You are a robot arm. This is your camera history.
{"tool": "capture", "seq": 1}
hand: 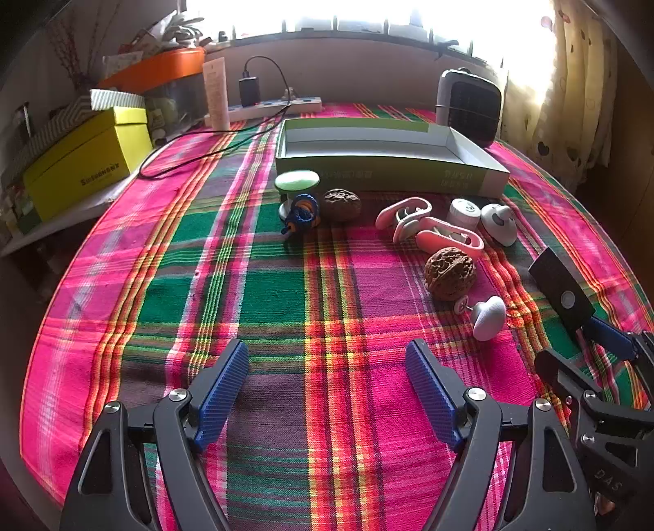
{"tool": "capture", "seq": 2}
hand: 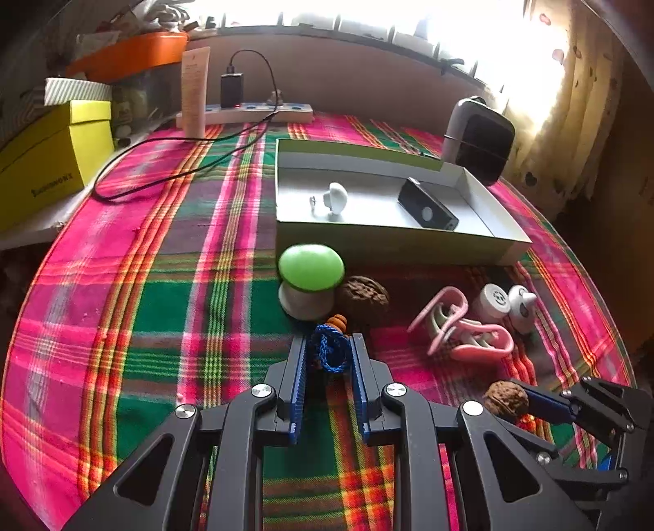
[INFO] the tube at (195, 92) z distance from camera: 9.4 in.
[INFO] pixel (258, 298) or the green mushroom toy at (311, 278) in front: The green mushroom toy at (311, 278).
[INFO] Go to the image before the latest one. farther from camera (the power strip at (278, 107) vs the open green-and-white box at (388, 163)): The power strip.
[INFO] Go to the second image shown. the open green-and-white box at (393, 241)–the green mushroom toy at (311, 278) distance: 2.7 in.
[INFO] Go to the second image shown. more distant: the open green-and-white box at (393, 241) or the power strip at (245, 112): The power strip.
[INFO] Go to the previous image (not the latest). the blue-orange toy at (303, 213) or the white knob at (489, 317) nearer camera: The white knob.
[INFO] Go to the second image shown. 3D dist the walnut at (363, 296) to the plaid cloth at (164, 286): 4.9 in.
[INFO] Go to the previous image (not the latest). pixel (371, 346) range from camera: 4.8 in.
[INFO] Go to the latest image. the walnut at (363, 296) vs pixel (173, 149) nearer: The walnut at (363, 296).
